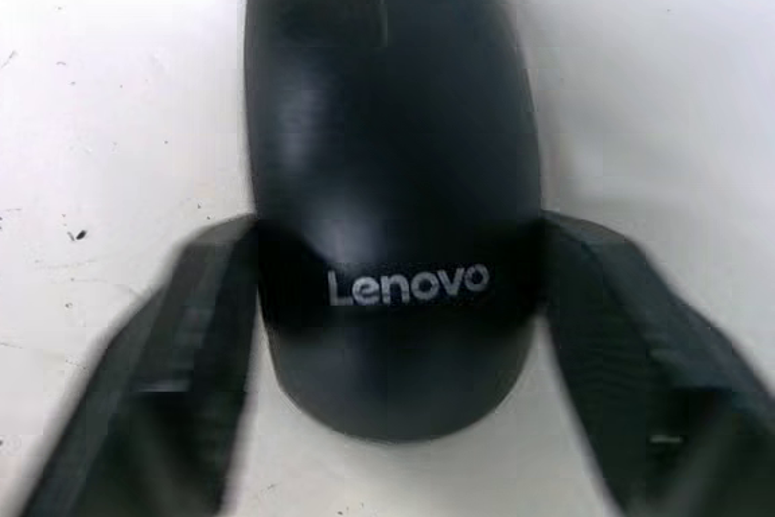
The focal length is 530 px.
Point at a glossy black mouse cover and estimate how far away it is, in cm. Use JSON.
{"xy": [393, 151], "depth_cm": 8.4}
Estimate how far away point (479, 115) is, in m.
0.09
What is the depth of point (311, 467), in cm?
9.4
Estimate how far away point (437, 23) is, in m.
0.09
